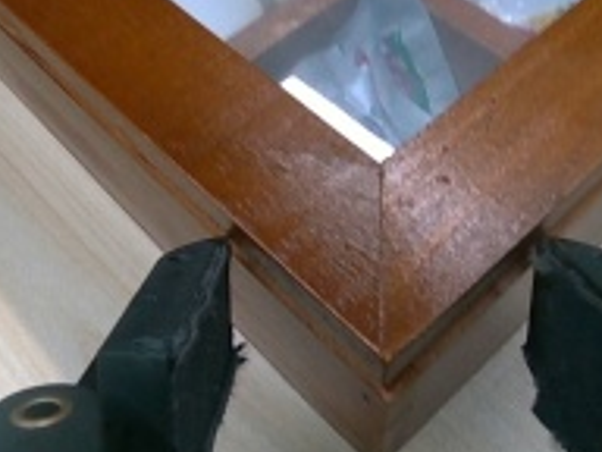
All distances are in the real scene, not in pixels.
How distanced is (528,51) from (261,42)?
5.5 cm

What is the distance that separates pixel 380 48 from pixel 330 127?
46 mm

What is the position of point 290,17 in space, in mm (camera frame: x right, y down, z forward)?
(-2, -40, 133)

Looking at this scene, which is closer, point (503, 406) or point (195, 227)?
point (195, 227)

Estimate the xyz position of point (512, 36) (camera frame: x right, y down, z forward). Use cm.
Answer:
(4.0, -3.5, 12.7)

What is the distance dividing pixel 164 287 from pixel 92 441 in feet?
0.080

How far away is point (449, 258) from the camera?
7.7cm

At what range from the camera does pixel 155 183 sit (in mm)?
103

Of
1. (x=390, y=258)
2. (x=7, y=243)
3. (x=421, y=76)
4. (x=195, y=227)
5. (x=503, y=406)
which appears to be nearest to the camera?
(x=390, y=258)

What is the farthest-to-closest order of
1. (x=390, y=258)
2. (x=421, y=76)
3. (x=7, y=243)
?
(x=7, y=243), (x=421, y=76), (x=390, y=258)

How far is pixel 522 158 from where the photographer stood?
0.083 metres

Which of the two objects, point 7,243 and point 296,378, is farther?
point 7,243

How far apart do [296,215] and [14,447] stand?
39 mm

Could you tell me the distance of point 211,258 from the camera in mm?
90

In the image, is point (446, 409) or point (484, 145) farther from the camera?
point (446, 409)

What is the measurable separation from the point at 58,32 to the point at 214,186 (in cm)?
5.4

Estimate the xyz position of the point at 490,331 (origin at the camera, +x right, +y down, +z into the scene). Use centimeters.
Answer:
(2.9, 1.6, 10.2)

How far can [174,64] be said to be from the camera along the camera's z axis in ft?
0.371

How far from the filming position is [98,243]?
170 millimetres

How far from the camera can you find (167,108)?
109 mm

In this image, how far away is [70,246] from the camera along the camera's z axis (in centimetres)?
17.0

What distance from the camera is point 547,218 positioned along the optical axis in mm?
81

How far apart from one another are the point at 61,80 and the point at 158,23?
2.3cm
